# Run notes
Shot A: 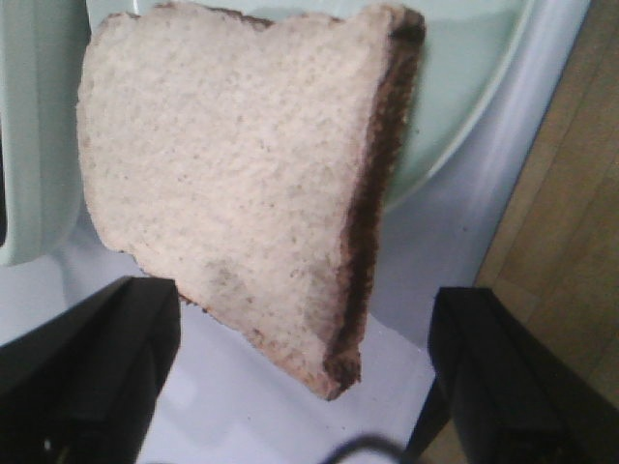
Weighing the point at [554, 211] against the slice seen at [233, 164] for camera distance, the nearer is the slice seen at [233, 164].
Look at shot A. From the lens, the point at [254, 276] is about 151 millimetres away.
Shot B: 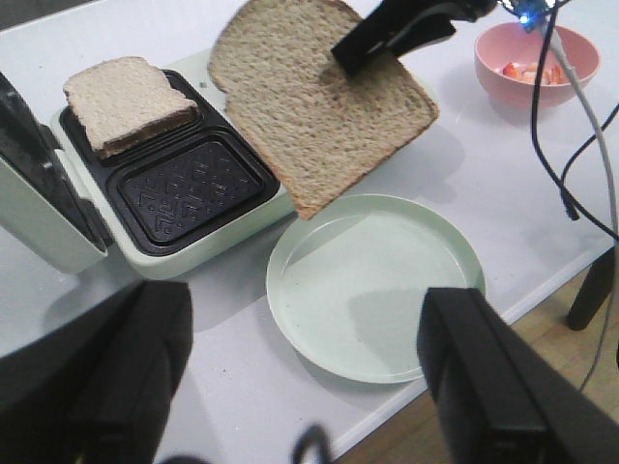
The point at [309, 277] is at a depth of 424 millimetres.
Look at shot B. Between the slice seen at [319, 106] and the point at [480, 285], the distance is 214 millimetres.
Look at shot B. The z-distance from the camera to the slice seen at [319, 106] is 295 millimetres.
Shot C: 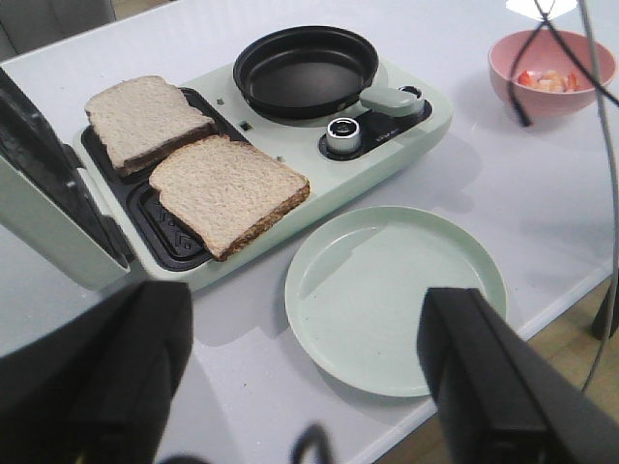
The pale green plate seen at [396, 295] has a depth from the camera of 417 millimetres.
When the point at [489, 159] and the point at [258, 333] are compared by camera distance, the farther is the point at [489, 159].
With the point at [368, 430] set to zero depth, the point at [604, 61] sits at 184 millimetres.
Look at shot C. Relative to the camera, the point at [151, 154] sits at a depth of 475 millimetres.
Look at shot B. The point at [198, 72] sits 549 millimetres from the camera.
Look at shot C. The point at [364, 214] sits 462 millimetres from the camera.
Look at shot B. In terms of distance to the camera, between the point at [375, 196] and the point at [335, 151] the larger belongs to the point at [375, 196].
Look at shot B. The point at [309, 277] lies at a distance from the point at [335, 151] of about 166 millimetres.
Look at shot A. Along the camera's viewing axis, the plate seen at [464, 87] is 136 millimetres out.
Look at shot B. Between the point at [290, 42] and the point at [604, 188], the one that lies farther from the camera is the point at [604, 188].
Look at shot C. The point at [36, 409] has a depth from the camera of 66 millimetres.
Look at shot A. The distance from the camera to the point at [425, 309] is 165 millimetres.
